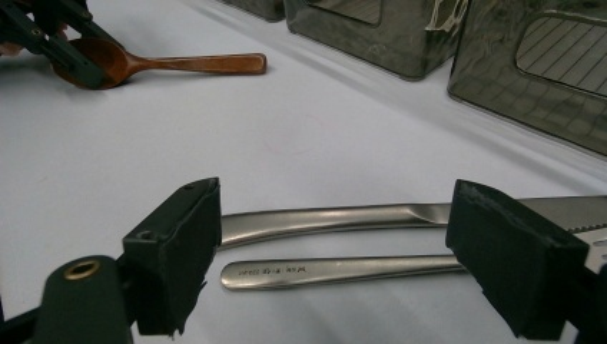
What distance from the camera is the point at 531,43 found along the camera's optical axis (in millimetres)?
168

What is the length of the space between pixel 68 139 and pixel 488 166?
27.7 cm

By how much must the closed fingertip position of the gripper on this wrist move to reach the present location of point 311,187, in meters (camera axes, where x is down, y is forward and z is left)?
(0.001, 0.054, 0.005)

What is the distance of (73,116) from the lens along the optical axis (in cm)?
24.7

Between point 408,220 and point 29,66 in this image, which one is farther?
point 29,66

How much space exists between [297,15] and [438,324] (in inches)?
10.22

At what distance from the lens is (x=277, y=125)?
0.20 metres

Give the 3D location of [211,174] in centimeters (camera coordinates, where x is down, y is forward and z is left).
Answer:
(0.1, 18.3, 5.4)

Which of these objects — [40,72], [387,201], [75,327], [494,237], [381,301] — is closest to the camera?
[75,327]

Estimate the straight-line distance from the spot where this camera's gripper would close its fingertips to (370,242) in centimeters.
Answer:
4.3

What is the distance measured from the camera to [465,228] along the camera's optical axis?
87 mm

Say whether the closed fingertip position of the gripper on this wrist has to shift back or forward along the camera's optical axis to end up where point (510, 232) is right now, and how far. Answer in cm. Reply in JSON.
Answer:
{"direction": "back", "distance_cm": 4.1}

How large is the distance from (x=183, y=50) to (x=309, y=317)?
0.28 metres

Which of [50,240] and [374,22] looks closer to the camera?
[50,240]

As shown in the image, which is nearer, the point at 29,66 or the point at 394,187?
the point at 394,187

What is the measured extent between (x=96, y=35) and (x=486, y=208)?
12.09 inches

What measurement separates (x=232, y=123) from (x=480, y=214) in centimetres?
16.8

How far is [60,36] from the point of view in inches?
10.66

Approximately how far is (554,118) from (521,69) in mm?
31

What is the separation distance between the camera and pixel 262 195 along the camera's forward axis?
167 mm

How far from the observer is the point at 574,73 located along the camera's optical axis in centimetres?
16.4

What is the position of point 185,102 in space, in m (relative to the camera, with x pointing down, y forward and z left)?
(-0.053, 0.238, 0.090)

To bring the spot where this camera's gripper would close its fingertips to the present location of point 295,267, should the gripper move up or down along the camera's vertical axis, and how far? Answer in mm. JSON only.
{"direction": "down", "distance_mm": 35}

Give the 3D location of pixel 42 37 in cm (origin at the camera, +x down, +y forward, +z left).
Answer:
(-10.3, 23.8, 20.1)

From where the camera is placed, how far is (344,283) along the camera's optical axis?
130mm

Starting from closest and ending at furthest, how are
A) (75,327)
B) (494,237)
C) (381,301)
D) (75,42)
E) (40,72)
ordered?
(75,327)
(494,237)
(381,301)
(75,42)
(40,72)

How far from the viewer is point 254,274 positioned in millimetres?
135
